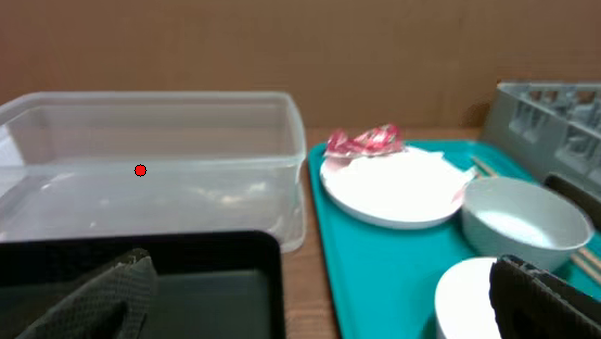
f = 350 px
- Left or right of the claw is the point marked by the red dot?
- Left.
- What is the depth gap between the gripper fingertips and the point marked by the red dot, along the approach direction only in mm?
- 179 millimetres.
